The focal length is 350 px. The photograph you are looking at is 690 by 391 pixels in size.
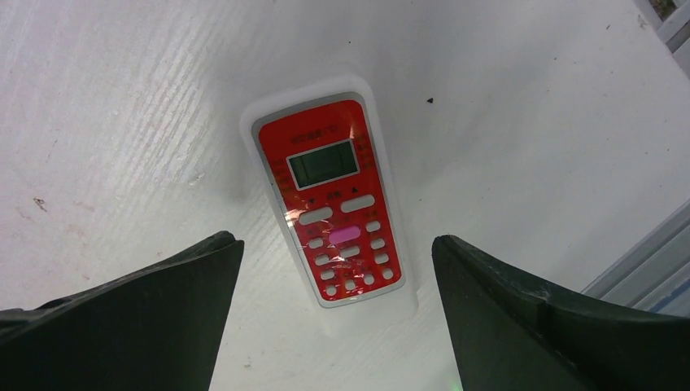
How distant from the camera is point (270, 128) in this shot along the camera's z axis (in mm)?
136

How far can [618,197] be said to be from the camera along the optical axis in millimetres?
198

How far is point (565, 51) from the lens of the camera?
0.16 metres

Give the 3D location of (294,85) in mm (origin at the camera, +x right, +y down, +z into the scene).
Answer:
(-20, -45, 147)

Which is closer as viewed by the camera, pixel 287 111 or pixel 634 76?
pixel 287 111

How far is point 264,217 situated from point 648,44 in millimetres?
197

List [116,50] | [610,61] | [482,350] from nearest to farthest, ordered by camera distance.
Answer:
[482,350] < [116,50] < [610,61]

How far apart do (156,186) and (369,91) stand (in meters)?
0.10

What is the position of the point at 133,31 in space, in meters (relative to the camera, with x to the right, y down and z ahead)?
(-0.078, -0.061, 0.131)

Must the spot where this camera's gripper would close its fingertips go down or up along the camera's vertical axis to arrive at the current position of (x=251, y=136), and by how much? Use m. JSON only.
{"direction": "up", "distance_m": 0.041}

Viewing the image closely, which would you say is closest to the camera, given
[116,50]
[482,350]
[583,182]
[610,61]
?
[482,350]

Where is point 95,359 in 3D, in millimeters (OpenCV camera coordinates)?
(-43, 29, 61)

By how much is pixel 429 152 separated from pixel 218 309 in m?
0.11

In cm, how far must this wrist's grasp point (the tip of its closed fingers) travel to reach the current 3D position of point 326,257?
1.9

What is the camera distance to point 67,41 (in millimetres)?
129

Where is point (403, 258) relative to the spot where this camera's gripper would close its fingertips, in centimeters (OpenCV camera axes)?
(3.3, 1.3, 2.5)

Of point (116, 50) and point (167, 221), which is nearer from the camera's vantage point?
point (116, 50)

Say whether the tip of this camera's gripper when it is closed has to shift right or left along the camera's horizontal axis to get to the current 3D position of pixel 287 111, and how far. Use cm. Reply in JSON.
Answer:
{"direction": "left", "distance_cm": 1.8}

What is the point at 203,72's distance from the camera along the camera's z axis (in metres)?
0.14

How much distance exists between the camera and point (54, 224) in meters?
0.16

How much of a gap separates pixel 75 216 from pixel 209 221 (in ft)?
0.19

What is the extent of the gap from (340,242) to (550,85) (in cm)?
12.2

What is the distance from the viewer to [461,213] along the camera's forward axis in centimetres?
18.8

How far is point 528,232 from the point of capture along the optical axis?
7.88 inches

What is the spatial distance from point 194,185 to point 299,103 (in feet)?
0.21

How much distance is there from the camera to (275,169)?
0.14 metres

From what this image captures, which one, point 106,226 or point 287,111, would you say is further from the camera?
point 106,226
